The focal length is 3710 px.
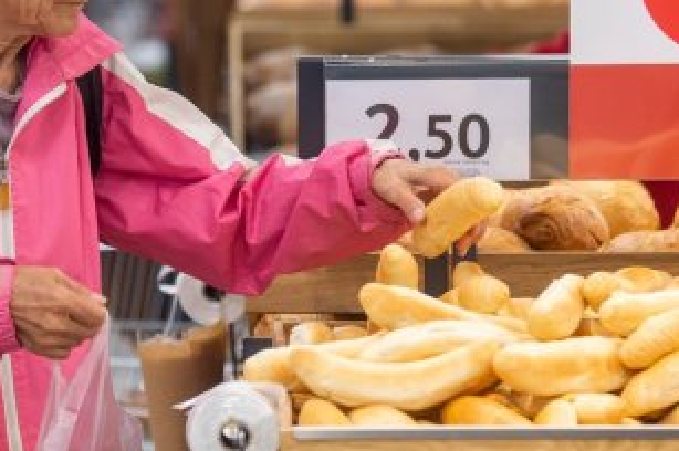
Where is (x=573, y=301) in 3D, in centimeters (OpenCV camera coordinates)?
(26, 9, 417)

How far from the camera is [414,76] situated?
5152 mm

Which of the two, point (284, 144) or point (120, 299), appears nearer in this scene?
point (120, 299)

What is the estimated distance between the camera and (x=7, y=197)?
452 centimetres

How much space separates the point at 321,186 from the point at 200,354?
0.91 m

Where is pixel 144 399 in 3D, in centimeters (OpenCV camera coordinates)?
(-33, 29, 629)

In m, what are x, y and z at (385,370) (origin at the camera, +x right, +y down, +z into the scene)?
(0.05, 0.16, 4.01)

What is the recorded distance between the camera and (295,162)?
4855 mm

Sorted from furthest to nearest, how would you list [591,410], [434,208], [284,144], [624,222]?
1. [284,144]
2. [624,222]
3. [434,208]
4. [591,410]

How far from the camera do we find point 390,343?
4120 mm

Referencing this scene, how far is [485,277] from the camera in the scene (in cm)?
455

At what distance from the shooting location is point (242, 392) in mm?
3791

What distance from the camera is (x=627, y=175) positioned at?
4851 millimetres

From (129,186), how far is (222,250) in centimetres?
17

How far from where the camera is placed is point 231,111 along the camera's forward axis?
9653 millimetres

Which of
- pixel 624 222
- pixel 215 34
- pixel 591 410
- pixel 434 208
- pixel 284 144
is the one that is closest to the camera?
pixel 591 410

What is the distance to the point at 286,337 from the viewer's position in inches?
182

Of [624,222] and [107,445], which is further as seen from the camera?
[624,222]

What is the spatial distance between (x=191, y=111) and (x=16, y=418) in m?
0.62

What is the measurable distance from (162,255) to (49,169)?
40 cm

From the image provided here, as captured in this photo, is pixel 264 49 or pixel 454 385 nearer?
pixel 454 385

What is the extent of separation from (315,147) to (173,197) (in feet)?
1.26

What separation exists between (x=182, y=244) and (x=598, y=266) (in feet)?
1.82
